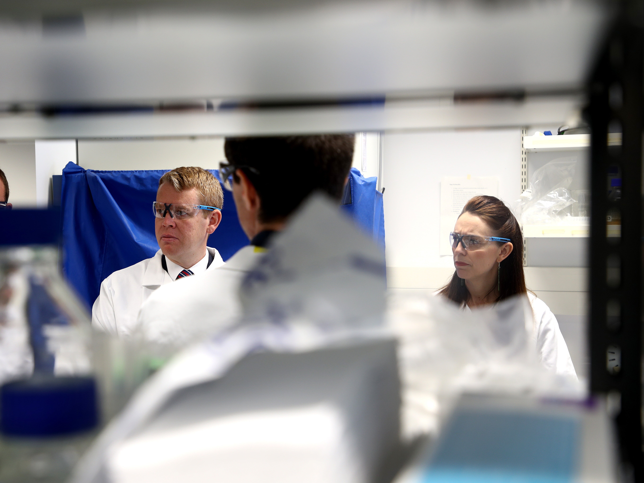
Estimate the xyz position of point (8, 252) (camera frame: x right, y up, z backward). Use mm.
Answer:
(-220, -8, -351)

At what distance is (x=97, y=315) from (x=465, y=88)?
196 cm

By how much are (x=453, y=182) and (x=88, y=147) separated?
6.78ft

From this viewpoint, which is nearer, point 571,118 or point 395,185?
point 571,118

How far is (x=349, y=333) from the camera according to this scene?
289mm

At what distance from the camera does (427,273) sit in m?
2.81

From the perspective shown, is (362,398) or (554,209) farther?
(554,209)

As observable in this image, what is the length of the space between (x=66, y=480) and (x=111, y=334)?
0.13 metres

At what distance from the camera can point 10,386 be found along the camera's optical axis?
12.9 inches

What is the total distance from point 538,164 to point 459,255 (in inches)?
44.5

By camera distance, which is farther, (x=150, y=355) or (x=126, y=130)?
(x=126, y=130)

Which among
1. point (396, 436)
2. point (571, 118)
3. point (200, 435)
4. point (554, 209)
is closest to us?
point (200, 435)

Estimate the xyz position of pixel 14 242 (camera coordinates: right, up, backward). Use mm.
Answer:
(-215, -1, -348)

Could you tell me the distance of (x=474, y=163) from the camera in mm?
3000

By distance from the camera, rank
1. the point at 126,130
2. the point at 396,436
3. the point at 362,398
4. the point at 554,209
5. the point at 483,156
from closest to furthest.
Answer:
the point at 362,398
the point at 396,436
the point at 126,130
the point at 554,209
the point at 483,156

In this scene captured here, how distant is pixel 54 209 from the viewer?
353mm

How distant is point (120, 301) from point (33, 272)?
1.87 metres

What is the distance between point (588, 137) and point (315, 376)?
308 millimetres

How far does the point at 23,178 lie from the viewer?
240cm

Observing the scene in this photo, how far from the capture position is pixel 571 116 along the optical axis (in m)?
0.53

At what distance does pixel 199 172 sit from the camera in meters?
2.09

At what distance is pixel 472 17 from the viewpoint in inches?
11.8

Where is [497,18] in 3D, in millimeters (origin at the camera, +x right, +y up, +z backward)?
(105, 134, -299)
